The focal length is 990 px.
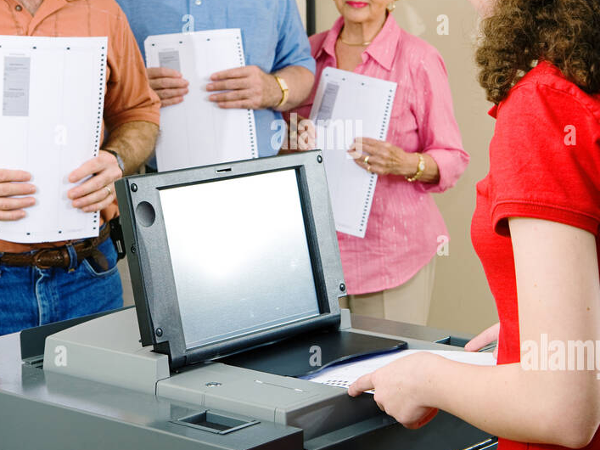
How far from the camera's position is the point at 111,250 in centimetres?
233

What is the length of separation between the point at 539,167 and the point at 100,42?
4.32 ft

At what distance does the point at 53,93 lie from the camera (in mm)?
1981

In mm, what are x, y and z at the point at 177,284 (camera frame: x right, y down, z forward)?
(-146, 71, 1194)

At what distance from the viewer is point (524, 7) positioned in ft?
3.17

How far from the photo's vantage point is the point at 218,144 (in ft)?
8.52

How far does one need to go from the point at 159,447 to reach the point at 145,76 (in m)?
1.48

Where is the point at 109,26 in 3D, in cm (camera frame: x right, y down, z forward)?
(-44, -46, 231)

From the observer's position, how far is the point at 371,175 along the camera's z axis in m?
2.80

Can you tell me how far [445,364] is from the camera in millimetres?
1013

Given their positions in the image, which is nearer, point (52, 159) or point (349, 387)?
point (349, 387)

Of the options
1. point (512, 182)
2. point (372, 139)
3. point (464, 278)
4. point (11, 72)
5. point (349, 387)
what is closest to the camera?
point (512, 182)

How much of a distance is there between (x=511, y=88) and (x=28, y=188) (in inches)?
49.9

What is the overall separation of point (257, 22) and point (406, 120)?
1.72 feet

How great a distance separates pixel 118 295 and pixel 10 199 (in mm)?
425

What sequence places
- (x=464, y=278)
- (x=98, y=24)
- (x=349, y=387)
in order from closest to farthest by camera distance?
(x=349, y=387), (x=98, y=24), (x=464, y=278)

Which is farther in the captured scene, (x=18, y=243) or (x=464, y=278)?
(x=464, y=278)

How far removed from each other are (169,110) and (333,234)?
126 cm

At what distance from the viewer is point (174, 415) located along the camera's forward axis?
3.63ft

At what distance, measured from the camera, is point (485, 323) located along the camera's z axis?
3.61m

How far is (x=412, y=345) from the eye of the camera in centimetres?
141

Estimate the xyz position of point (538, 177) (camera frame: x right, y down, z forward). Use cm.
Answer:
(21, -4, 87)

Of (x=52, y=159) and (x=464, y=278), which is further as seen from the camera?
(x=464, y=278)
